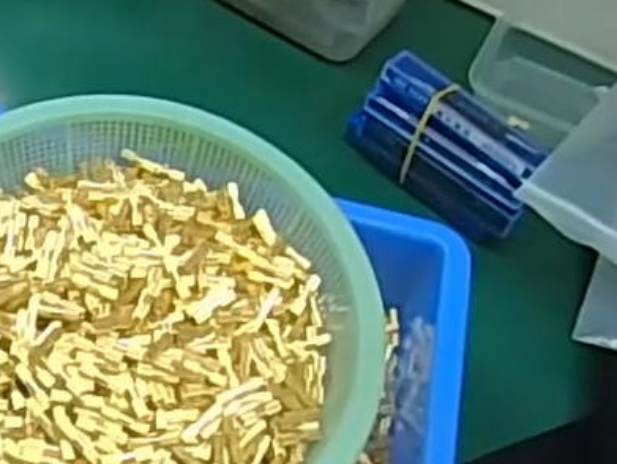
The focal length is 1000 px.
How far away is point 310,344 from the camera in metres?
0.390

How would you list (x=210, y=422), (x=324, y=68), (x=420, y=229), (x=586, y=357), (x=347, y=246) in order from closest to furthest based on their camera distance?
(x=210, y=422) < (x=347, y=246) < (x=420, y=229) < (x=586, y=357) < (x=324, y=68)

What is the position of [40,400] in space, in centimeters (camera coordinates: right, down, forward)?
(-8.8, 5.5, 32.4)

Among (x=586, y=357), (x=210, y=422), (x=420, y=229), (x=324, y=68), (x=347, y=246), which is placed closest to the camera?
(x=210, y=422)

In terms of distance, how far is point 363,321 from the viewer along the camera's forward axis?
37.7 centimetres

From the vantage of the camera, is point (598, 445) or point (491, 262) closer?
point (598, 445)

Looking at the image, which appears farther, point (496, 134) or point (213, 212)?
point (496, 134)

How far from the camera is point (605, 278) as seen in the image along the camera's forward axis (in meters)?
0.472

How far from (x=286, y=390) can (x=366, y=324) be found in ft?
0.125

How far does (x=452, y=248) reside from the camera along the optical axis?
1.432 feet

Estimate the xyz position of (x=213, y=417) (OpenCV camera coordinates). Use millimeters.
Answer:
(-33, 63, 346)

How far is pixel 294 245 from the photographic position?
41.2cm

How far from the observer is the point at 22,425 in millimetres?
327

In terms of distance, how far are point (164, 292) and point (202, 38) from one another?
0.278m

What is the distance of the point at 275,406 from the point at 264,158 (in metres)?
0.100

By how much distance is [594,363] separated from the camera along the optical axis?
47.8 cm

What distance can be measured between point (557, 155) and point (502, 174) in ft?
0.093

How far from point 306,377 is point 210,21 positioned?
0.975 feet

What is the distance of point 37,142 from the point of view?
40.0 centimetres

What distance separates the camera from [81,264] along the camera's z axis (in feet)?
1.155

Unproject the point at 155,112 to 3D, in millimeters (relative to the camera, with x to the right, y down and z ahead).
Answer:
(-63, -49, 408)

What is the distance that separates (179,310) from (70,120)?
0.099 metres

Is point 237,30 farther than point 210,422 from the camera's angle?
Yes
